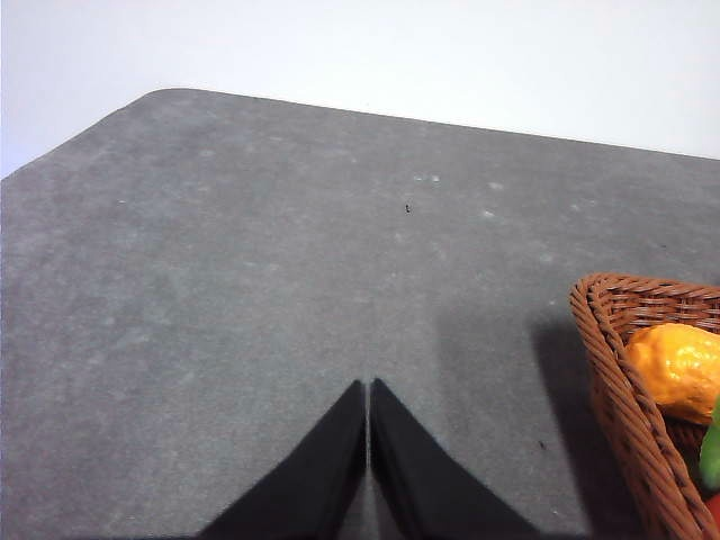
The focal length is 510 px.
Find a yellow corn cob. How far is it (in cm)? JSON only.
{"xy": [674, 366], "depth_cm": 25.0}
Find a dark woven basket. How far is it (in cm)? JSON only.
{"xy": [631, 393], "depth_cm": 21.3}
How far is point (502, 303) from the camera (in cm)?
37.4
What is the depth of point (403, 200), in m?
0.50
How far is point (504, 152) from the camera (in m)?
0.65
